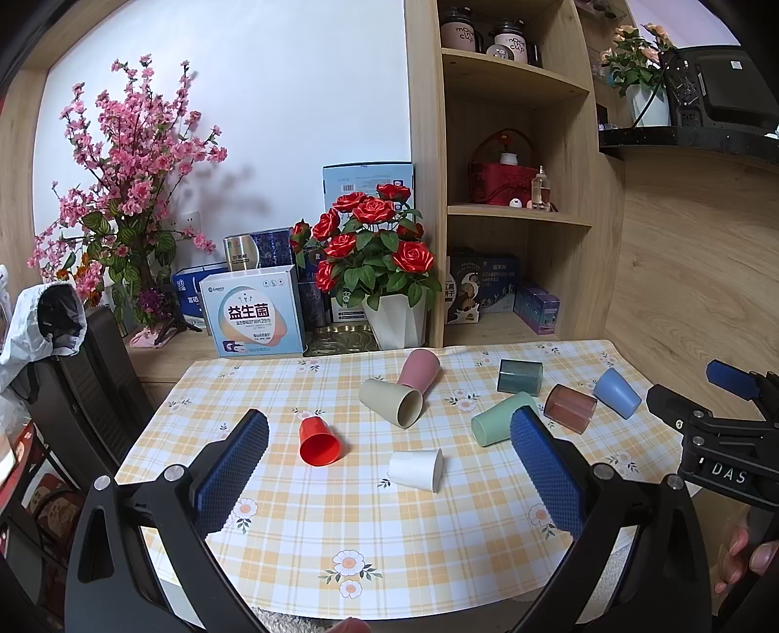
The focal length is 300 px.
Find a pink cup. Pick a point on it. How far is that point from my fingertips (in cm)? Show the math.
Where the fingertips would meet: pixel (386, 402), depth ≈ 13.1 cm
Pink cup: pixel (417, 369), depth ≈ 57.7 cm
Ahead = object depth - fingertip depth = 57.7 - 13.1 = 44.6 cm
Right of the fingertips ≈ 6.0 cm
Down from the fingertips ≈ 5.3 cm
Total distance = √(ahead² + right² + down²) = √(44.6² + 6.0² + 5.3²) = 45.3 cm
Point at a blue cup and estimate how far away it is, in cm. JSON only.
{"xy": [616, 392], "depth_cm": 46.7}
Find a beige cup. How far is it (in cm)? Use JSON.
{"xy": [391, 401], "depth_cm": 48.8}
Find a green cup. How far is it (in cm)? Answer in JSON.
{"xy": [502, 418], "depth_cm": 43.8}
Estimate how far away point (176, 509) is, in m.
0.051
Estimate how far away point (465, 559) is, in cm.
27.5
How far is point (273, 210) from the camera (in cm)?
90.2
